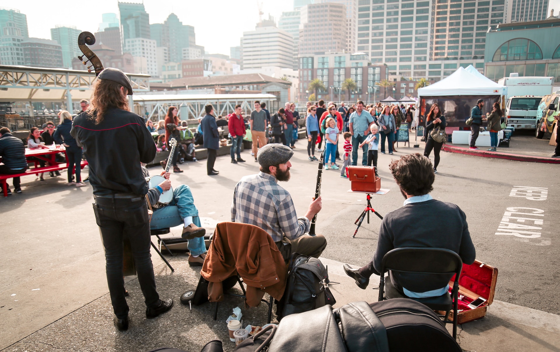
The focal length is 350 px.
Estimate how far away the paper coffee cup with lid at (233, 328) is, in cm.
285.4
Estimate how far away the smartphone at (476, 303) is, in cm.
323.4
